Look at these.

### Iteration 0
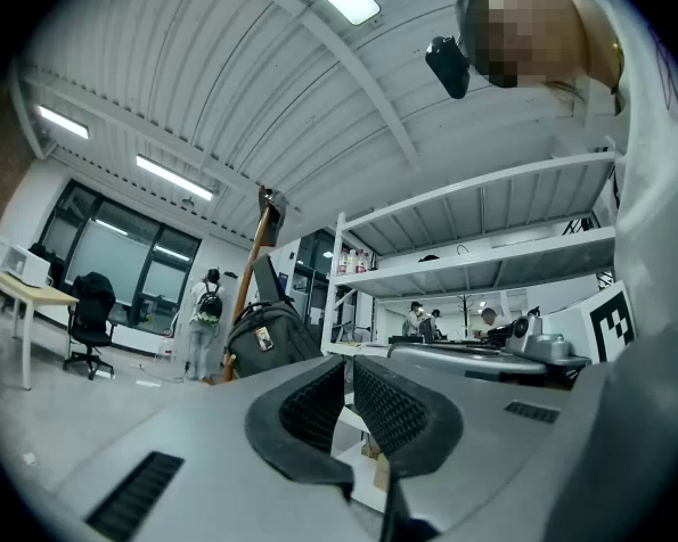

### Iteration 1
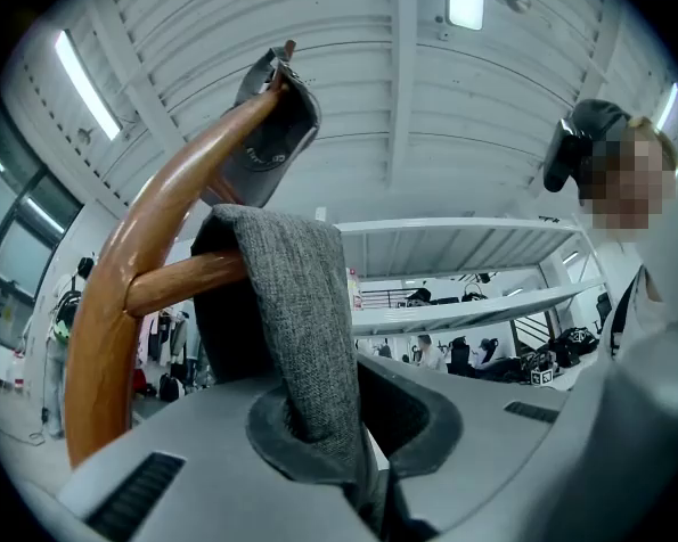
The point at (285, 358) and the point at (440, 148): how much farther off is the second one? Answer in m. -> ~1.20m
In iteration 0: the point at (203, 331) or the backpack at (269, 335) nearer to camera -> The backpack at (269, 335)
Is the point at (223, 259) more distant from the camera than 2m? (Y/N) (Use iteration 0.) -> Y
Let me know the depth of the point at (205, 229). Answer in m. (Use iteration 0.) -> ~3.15m
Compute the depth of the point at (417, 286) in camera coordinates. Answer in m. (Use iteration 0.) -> ~1.10m
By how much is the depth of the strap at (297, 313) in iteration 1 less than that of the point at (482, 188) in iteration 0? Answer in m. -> 0.66m
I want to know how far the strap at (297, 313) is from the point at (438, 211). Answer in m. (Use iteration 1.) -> ~2.37m
